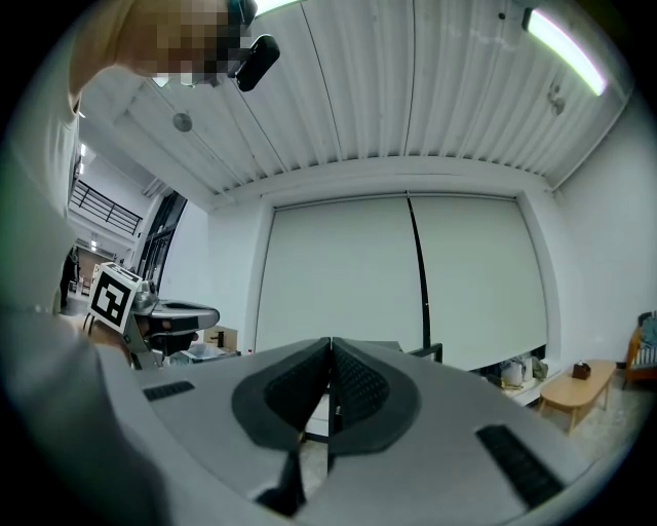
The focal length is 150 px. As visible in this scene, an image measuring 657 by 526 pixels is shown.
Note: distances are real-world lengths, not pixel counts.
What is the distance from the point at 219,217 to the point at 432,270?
3076 millimetres

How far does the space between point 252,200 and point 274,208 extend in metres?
0.37

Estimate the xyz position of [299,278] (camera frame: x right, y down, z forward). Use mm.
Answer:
(-357, 185, 1710)

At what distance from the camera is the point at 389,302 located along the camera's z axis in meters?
1.43

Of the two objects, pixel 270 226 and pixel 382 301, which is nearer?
pixel 382 301

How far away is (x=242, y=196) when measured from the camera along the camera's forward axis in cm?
204.8

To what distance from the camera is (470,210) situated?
4.899 feet

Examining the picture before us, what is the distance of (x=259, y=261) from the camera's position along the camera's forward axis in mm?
1795

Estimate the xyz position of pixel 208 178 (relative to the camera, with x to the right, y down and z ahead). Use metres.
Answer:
(-1.919, -1.323, 1.889)

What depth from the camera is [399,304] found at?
1.41 meters

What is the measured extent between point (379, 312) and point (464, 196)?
183.7 centimetres

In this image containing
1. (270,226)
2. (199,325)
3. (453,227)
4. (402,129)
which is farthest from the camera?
(270,226)

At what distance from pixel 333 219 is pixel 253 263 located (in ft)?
3.59

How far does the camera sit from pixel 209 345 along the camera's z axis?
1278 mm

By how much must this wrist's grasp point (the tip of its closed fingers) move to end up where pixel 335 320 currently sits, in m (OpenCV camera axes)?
(0.048, 0.521, 1.385)

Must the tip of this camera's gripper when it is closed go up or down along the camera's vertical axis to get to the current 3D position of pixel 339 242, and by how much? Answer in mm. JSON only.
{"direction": "up", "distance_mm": 273}

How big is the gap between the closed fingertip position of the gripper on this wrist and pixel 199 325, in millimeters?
204

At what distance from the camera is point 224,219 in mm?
2112

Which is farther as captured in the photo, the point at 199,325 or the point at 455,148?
the point at 455,148

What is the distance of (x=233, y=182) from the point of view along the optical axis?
6.710 feet

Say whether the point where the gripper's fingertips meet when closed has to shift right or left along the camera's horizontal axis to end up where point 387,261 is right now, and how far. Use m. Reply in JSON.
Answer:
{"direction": "right", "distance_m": 0.595}

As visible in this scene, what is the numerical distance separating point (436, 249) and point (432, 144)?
1.24 meters

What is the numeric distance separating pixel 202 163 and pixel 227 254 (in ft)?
4.58

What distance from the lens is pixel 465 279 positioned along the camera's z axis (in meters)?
1.30

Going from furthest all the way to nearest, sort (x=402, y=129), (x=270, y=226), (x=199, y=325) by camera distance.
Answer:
(x=270, y=226) > (x=402, y=129) > (x=199, y=325)

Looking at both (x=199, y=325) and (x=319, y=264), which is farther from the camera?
(x=319, y=264)

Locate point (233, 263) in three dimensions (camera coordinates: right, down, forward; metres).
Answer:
(-1.229, 0.014, 1.769)
